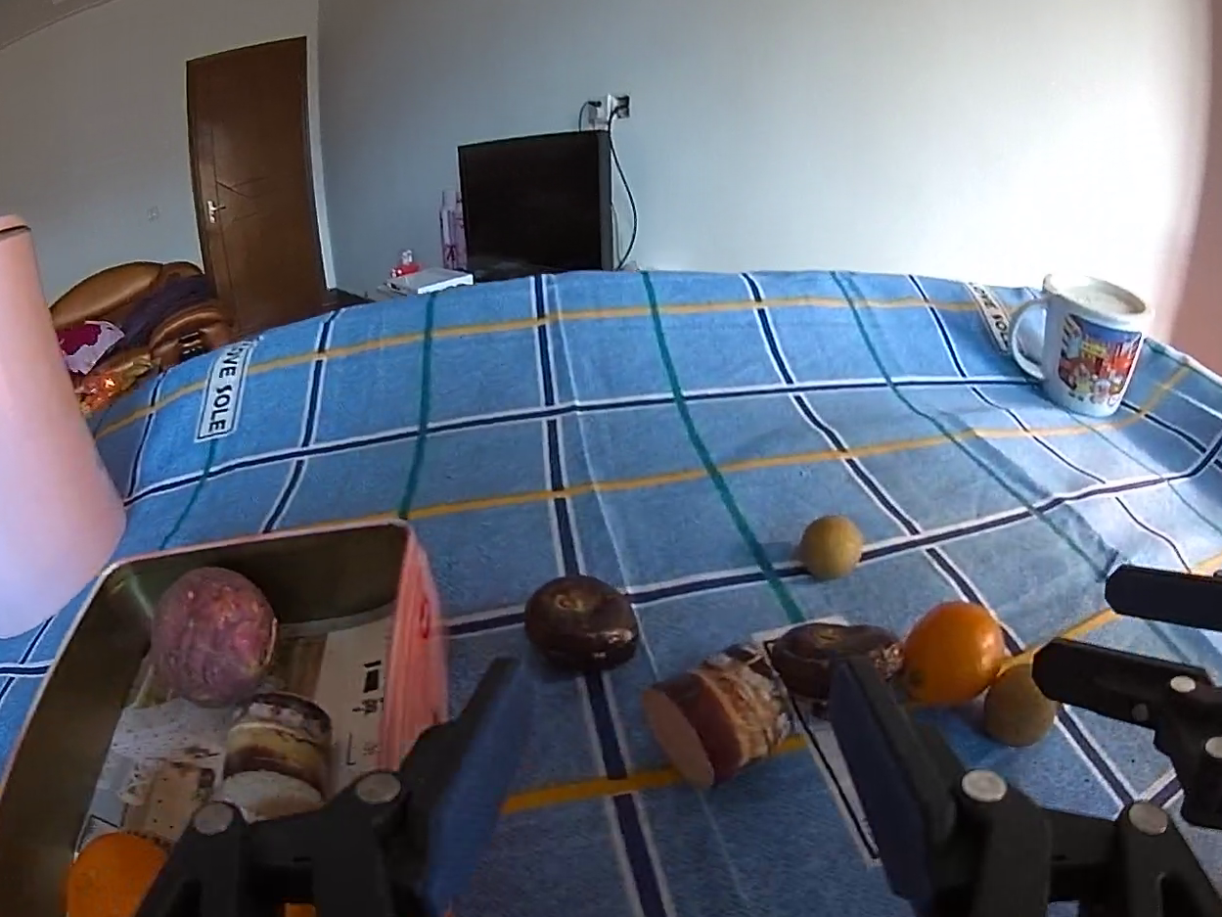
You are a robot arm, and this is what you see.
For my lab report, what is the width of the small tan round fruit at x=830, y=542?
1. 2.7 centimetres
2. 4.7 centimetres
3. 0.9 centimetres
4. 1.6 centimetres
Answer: 1. 2.7 centimetres
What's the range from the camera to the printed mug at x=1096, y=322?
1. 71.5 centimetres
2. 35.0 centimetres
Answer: 2. 35.0 centimetres
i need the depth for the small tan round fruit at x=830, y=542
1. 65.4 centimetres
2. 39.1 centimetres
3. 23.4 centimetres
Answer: 3. 23.4 centimetres
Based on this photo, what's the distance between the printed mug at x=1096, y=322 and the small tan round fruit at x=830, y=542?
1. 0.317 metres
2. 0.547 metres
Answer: 1. 0.317 metres
